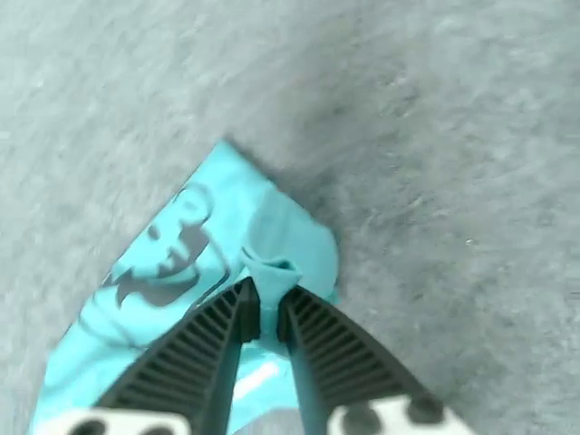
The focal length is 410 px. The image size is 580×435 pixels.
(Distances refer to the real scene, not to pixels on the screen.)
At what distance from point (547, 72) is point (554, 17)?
0.029 m

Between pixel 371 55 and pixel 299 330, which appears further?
pixel 371 55

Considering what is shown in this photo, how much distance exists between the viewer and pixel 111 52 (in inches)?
10.05

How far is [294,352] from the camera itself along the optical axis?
0.107 meters

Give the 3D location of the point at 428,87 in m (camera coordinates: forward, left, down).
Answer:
(0.235, -0.082, -0.071)

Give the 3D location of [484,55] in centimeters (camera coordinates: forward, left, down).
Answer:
(22.9, -11.1, -8.7)

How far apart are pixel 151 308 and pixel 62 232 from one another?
8.7 centimetres

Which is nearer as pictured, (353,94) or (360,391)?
(360,391)

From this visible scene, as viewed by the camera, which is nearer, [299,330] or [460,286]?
[299,330]

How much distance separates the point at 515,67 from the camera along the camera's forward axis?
228mm

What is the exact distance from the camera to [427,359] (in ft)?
0.850

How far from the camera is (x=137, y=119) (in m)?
0.259

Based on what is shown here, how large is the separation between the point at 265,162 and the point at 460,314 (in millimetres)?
151

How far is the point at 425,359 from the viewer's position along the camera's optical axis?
259mm

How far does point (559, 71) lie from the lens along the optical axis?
226 millimetres

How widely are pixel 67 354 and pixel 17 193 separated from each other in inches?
4.40

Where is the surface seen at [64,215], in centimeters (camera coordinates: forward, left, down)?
(27.7, 14.6, 0.1)

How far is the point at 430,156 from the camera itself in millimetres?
241

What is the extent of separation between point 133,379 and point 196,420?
1.9 cm

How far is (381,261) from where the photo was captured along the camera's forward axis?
0.829 ft

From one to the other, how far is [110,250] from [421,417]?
0.802ft
